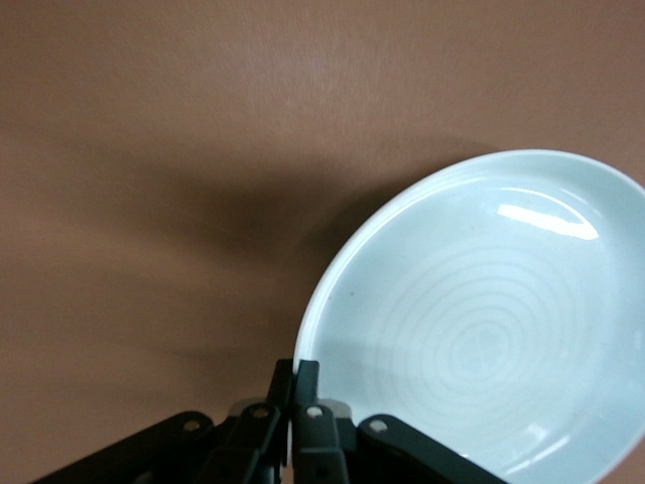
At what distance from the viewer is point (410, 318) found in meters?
0.170

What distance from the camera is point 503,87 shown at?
0.158 meters

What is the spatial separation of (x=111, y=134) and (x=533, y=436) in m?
0.238

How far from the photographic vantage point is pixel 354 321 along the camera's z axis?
0.536 ft

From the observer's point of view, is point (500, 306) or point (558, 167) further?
point (500, 306)

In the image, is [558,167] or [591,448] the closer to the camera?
[558,167]

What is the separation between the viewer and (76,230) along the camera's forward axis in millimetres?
158

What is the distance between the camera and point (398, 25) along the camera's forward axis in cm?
14.9

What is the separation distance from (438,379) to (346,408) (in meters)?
0.069

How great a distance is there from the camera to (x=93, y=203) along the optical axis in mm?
156

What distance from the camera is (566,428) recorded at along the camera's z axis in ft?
0.638

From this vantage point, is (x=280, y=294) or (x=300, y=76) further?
(x=280, y=294)

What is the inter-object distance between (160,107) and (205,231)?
51 millimetres

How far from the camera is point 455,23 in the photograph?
0.492ft

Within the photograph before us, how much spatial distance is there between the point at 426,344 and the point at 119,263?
138mm

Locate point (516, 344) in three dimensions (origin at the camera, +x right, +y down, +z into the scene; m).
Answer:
(0.090, 0.047, 0.182)

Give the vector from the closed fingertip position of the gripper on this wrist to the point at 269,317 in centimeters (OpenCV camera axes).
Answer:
(-1.4, -2.7, 1.1)

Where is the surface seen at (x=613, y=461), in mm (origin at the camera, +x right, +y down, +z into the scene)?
(140, 106, 189)

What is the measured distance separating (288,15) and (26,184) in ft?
0.398

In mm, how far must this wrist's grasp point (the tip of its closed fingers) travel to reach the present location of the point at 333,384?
14

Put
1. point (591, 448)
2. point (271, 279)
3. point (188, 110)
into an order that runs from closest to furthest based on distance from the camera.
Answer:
point (188, 110) < point (271, 279) < point (591, 448)

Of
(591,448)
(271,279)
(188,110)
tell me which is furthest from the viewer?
(591,448)

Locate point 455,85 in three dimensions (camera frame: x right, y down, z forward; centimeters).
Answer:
(5.2, -6.4, 15.6)

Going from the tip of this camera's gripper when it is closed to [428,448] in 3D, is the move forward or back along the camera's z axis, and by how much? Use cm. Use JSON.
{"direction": "back", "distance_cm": 6.3}

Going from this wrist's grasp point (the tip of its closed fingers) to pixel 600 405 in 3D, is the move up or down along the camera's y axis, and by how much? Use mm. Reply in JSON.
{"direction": "down", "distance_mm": 21}

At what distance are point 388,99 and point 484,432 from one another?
163 millimetres

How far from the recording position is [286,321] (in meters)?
0.176
